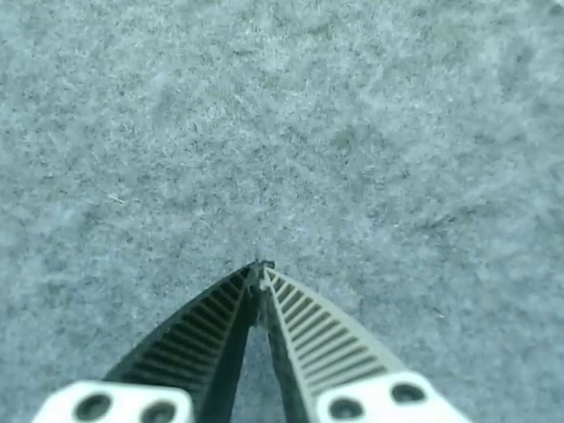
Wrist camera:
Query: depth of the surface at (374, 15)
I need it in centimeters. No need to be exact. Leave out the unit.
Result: 14
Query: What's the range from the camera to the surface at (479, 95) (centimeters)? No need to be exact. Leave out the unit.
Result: 14
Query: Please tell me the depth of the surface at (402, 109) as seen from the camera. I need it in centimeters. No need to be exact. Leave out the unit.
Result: 14
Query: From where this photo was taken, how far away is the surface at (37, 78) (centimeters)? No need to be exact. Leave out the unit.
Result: 15
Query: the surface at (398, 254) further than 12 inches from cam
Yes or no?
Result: No
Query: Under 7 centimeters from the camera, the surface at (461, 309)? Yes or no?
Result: No
